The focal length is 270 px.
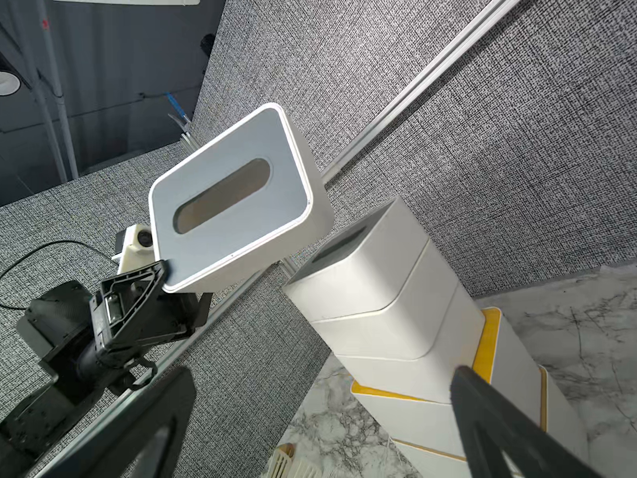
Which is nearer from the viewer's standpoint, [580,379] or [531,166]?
[580,379]

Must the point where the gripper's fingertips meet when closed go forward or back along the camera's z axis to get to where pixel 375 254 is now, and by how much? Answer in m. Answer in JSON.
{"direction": "forward", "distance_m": 0.165}

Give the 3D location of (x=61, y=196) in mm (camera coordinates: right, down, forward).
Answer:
(-742, -115, 783)

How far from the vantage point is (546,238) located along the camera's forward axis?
0.552 meters

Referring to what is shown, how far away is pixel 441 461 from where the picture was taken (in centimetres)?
35.2

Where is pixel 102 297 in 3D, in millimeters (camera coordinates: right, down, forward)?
(-200, 51, 253)

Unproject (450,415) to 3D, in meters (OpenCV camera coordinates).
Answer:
(0.139, 0.173, 0.283)

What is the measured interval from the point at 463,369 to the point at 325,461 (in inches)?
27.43

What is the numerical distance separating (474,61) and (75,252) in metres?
1.054

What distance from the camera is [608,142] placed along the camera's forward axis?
0.434m

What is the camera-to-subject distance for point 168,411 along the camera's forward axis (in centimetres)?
8.3

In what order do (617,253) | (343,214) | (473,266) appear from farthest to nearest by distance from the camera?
(343,214) > (473,266) > (617,253)

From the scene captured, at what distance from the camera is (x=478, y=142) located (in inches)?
21.29

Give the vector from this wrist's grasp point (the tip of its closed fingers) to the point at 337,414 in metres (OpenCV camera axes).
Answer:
(0.047, 0.389, 0.628)

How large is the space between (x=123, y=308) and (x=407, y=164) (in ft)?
1.987

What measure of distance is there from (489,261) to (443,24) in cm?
48.6

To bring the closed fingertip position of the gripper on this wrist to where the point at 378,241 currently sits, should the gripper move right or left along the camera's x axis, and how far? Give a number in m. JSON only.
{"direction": "right", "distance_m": 0.057}

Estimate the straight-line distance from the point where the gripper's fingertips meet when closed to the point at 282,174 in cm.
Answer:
16.5

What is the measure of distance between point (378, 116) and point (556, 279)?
49.8 centimetres

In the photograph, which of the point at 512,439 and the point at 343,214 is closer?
the point at 512,439

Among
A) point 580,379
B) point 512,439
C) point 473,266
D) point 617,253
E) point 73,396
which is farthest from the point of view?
point 473,266

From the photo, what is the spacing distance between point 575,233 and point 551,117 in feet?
0.728

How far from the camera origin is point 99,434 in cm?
6.7

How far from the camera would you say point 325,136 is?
723 mm

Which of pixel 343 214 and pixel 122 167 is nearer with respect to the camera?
pixel 343 214

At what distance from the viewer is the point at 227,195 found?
24.8cm

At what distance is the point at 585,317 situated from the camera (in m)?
0.445
